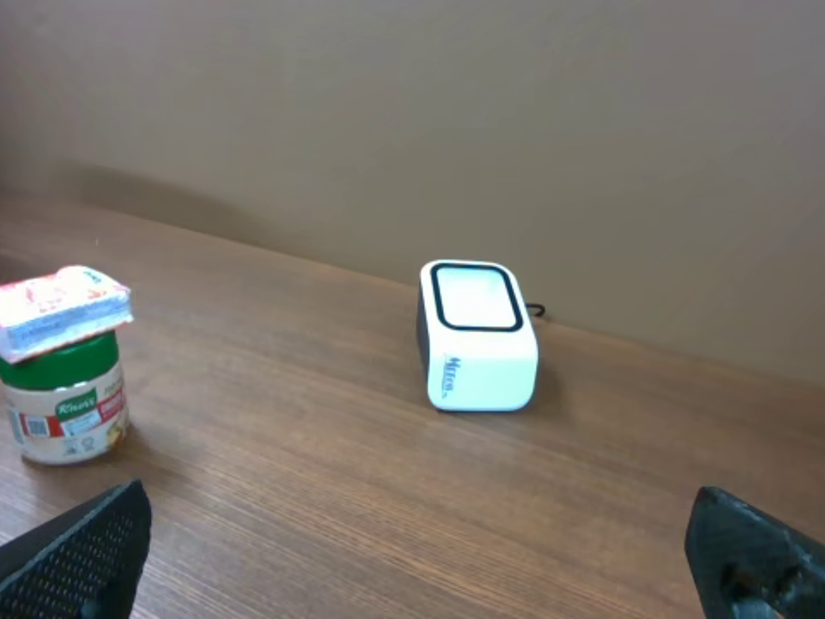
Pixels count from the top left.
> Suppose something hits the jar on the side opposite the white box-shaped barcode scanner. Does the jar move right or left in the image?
right
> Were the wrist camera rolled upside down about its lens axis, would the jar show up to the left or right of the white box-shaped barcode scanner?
right
